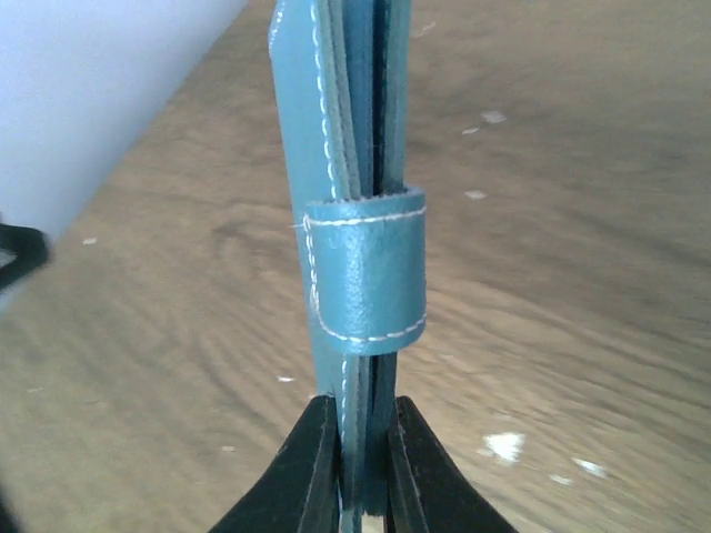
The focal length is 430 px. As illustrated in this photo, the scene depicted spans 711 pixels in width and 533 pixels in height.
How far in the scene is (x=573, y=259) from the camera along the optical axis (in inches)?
10.51

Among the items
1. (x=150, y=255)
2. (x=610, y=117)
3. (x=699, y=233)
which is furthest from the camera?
(x=150, y=255)

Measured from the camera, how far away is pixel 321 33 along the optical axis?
0.064 metres

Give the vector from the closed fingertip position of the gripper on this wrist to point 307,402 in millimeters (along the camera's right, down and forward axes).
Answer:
(-33, 58, 198)

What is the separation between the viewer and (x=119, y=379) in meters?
0.363

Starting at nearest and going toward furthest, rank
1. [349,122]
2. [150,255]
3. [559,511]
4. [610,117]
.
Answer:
1. [349,122]
2. [559,511]
3. [610,117]
4. [150,255]

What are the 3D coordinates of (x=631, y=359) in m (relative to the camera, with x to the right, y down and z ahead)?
(0.152, 0.051, 0.234)

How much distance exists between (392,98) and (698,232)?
262 millimetres

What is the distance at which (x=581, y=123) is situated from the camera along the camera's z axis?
11.93 inches

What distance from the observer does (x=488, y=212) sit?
0.989ft

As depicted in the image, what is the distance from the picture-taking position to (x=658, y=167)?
0.271m

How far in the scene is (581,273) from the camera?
0.262 metres

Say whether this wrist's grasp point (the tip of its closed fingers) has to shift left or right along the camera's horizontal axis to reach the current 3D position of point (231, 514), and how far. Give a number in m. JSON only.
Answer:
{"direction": "left", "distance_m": 0.016}

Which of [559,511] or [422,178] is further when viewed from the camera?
[422,178]

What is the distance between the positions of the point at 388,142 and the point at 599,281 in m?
0.235

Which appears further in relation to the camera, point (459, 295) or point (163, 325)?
point (163, 325)

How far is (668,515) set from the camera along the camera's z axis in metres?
0.202

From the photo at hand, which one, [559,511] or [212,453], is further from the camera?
[212,453]

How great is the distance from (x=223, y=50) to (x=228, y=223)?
0.259 metres

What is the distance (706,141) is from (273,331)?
31.2cm

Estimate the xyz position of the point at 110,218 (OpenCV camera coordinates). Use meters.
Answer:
(-0.261, -0.052, 0.462)

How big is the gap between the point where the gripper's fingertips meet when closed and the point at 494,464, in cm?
17.8

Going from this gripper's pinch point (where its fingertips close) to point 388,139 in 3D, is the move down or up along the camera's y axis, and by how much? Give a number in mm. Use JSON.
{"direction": "up", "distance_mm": 55}

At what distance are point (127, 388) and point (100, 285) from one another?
0.398 feet

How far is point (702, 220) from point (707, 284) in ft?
0.133

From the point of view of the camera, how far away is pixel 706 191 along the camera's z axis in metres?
0.254

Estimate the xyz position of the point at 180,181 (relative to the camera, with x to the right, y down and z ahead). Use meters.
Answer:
(-0.178, -0.087, 0.444)
